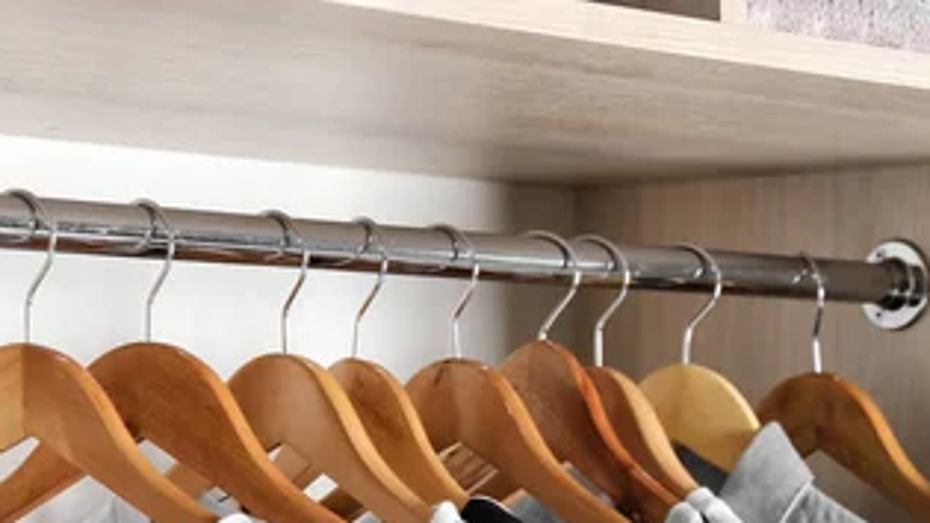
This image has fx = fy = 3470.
Please report the distance between the lens and the hanger hook at (48, 261). Give it in metres. No need to be exact. Tell me briefly.
Roughly 1.8 metres.

Please determine how far apart the hanger hook at (48, 261) and the wooden hanger at (270, 497) are. Give it in metres. No need to be exact. Tell me briefly.
Best guess: 0.2 metres.

